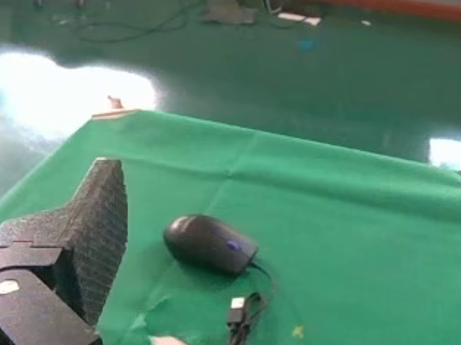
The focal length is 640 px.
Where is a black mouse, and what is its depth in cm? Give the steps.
Pixel: (207, 244)
Edges: (166, 230), (252, 255)
Size in the image = sqrt((252 - 166)^2 + (255 - 230)^2) = 90 px
Real size: about 9.4 cm
Distance = focal length * real size / size in the image = 640 * 9.4 / 90 = 66.8 cm
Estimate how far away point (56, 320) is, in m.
0.098
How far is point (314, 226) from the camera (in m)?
0.723
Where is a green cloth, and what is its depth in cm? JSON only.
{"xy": [372, 226], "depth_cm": 72.8}
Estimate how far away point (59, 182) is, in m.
0.772
